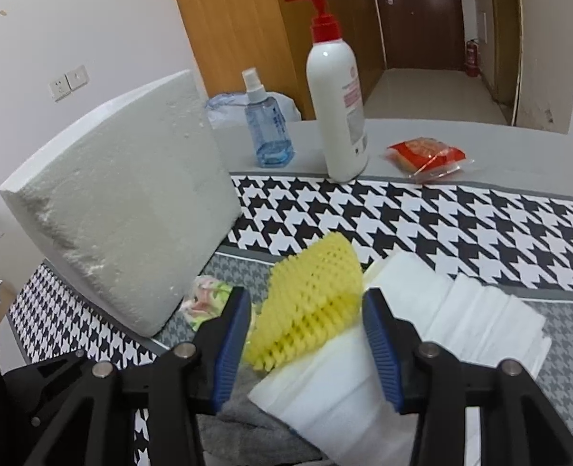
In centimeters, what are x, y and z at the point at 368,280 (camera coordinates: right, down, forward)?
(4.4, 2.6, 15.0)

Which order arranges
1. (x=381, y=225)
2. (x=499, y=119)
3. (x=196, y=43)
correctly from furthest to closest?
(x=499, y=119) → (x=196, y=43) → (x=381, y=225)

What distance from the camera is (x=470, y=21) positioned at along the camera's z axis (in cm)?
215.9

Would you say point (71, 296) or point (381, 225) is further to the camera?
point (71, 296)

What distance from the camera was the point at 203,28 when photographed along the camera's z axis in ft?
3.994

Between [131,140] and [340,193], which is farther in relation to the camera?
[340,193]

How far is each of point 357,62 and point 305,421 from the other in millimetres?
2542

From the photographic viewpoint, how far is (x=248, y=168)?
385 mm

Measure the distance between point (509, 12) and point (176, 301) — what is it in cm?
278.0

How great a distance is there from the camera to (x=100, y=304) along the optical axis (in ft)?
0.685

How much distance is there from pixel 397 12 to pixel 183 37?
107.14 inches

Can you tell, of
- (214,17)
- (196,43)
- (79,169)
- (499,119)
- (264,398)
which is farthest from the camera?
(499,119)

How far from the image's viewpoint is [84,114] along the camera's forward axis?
3.023ft

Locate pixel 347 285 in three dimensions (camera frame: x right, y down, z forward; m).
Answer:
(0.025, 0.022, 0.117)

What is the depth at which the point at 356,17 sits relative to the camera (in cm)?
198.1

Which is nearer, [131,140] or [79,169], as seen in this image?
[79,169]

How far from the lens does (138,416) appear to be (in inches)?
6.55

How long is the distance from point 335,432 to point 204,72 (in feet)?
5.698

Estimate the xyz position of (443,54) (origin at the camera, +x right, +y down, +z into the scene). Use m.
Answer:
(1.858, -2.135, 2.645)

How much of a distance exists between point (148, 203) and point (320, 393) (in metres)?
0.173

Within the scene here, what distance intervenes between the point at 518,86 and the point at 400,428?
2087 millimetres

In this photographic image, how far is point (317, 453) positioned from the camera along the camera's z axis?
0.113 meters

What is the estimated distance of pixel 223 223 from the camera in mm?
284
